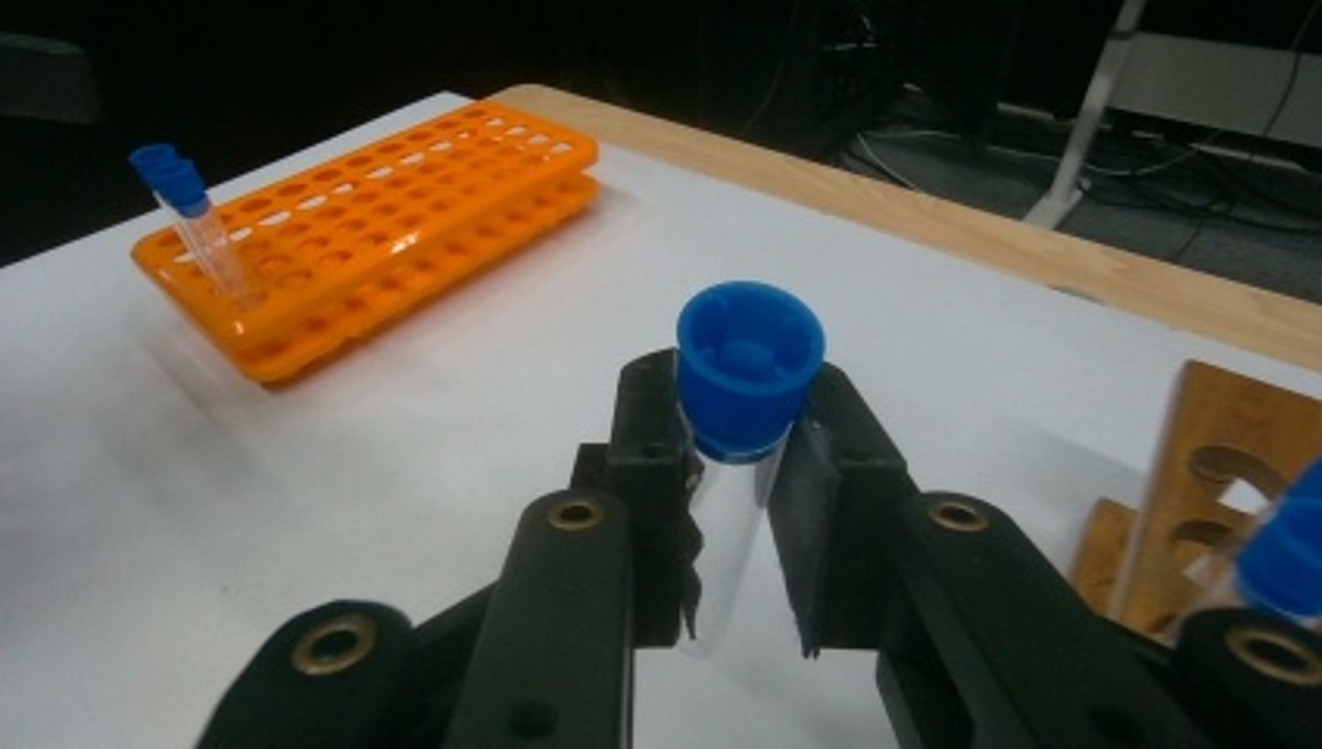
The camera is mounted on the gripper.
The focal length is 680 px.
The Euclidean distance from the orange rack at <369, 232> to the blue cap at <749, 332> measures 33 cm.
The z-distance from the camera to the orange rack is 36 cm.
